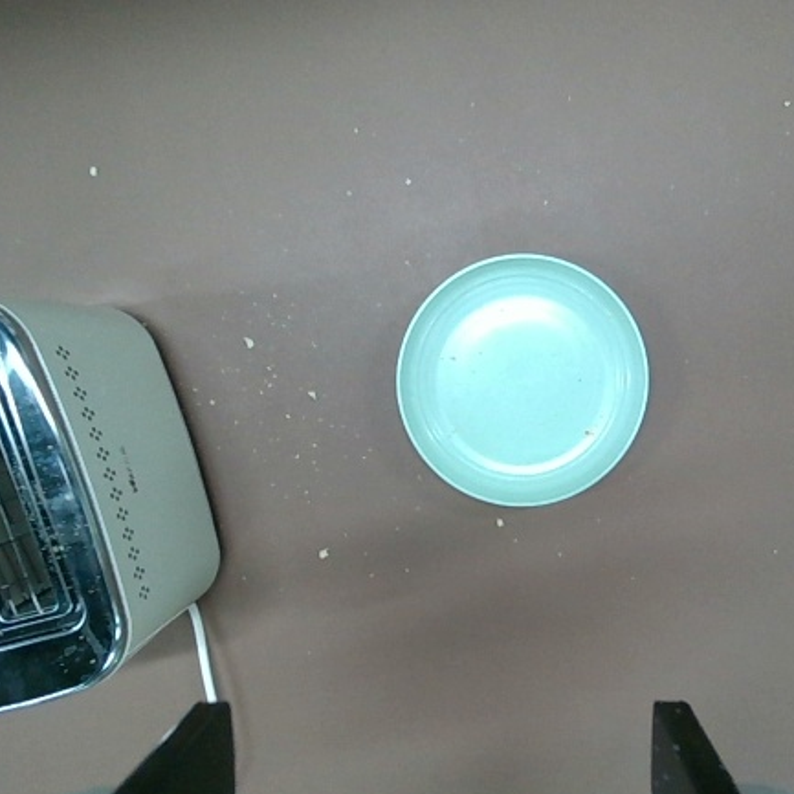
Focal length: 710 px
> If only the left half of the picture were kept, would the toaster at (41,417) be cropped out?
no
> Which direction, left or right, do you sweep the toaster at (41,417) to get it closer to the gripper, as the camera sees it?
right
> If the camera swivels sideways, in which direction, right or left, is the blue plate at (523,358) lost before it is ever centred?
left
> Which border of the frame, left or right, lies furthest from the blue plate at (523,358)?
left
